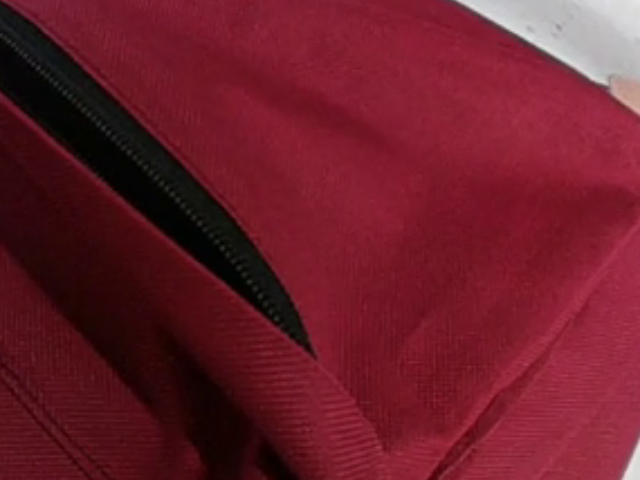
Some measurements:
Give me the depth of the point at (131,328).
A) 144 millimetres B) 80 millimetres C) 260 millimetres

A)

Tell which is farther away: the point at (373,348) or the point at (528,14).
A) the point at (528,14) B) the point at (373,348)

A)

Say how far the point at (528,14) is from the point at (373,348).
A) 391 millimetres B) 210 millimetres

A)

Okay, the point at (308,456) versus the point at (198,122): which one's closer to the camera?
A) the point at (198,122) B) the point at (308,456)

B)

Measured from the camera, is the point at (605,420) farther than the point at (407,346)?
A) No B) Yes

B)

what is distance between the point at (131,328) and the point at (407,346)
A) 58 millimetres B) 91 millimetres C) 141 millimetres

A)

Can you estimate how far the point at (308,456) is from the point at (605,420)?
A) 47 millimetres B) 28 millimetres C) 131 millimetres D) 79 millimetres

C)

